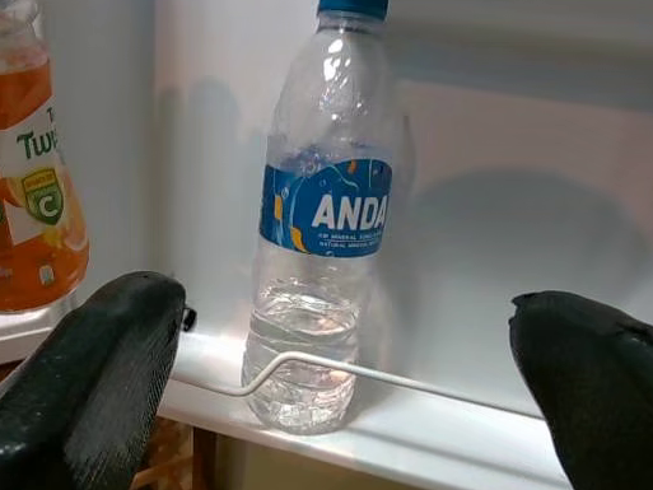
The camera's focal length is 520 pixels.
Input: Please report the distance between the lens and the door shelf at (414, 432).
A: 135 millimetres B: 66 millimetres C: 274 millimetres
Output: C: 274 millimetres
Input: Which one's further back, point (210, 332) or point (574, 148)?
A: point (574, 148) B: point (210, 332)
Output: B: point (210, 332)
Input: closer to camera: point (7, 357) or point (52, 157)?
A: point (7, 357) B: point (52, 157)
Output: B: point (52, 157)
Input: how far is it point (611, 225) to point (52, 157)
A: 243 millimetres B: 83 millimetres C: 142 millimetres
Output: A: 243 millimetres
